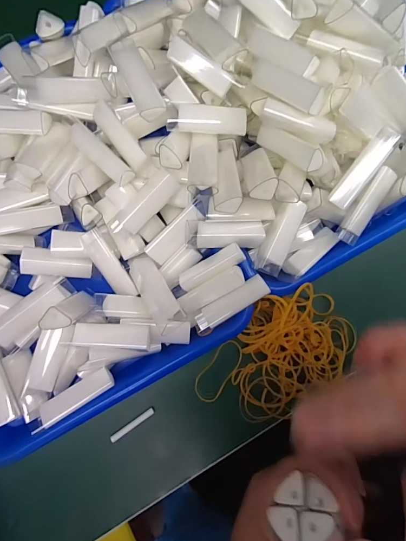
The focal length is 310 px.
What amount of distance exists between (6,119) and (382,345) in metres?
0.334

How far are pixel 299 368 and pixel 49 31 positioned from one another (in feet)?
1.143

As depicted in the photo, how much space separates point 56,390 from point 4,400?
1.48 inches

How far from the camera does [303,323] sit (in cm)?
27.7

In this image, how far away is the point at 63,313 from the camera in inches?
8.44

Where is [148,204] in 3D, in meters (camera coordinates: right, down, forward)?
(-0.044, -0.053, 0.247)

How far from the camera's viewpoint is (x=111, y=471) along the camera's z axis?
1.151ft

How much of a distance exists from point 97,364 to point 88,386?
1.8cm

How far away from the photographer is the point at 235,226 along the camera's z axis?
25.8 cm

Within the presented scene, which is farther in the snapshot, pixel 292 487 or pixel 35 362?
pixel 35 362

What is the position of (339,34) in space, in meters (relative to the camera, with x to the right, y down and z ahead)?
(0.099, -0.171, 0.223)

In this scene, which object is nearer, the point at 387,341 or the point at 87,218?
the point at 387,341

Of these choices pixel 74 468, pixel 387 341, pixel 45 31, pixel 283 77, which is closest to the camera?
pixel 387 341

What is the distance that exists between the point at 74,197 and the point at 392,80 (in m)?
0.252

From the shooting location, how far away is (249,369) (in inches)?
10.86

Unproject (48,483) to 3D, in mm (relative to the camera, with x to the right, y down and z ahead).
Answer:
(-146, 201, 303)

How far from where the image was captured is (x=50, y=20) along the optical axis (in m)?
0.246

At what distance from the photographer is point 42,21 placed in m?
0.242

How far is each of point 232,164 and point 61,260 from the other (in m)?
0.162

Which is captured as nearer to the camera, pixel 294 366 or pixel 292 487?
pixel 292 487

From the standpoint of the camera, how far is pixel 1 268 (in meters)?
0.262

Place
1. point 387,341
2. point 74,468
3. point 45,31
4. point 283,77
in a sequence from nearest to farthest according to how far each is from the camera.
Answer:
point 387,341, point 283,77, point 45,31, point 74,468

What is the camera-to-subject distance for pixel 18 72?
0.266 meters
